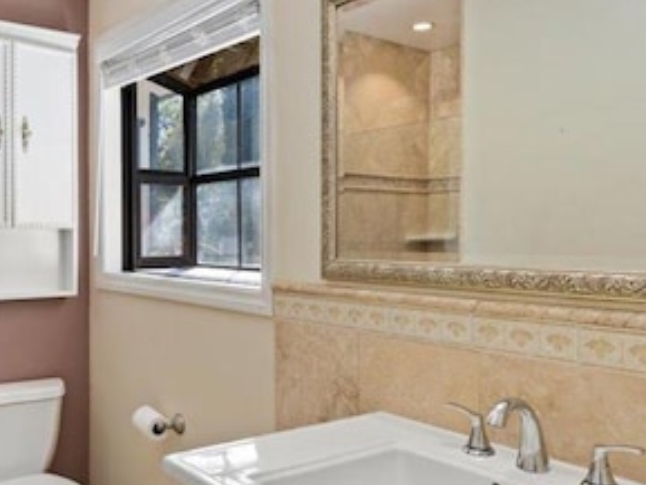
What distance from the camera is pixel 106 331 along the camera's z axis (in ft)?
8.37

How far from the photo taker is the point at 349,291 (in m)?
1.60

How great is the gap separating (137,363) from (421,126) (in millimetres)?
1402

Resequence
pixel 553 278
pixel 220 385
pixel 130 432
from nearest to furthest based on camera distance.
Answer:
pixel 553 278, pixel 220 385, pixel 130 432

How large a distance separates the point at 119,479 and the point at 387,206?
1.62 meters

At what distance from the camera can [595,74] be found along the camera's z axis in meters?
1.23

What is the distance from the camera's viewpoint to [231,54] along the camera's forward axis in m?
2.43

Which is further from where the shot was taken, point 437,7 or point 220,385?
point 220,385

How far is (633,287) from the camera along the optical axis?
3.78ft

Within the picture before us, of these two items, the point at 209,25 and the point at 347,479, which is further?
the point at 209,25

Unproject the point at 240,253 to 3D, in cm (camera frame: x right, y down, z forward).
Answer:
(-31, 4, 243)

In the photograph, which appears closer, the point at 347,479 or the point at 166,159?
the point at 347,479

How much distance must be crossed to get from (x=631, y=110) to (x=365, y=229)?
59 centimetres

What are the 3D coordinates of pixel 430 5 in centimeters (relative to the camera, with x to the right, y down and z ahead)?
(21, -49, 147)

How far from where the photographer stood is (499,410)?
1136 mm

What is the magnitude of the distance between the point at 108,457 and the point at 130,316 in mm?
594

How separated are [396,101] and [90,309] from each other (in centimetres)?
168

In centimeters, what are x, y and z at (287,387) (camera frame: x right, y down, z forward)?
(-10, 38, 176)

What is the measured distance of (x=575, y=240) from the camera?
1.25 metres

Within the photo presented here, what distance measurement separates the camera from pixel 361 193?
5.25 ft

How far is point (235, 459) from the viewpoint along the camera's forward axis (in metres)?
1.19

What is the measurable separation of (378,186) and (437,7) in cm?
39

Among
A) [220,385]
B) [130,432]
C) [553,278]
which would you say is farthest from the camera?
[130,432]
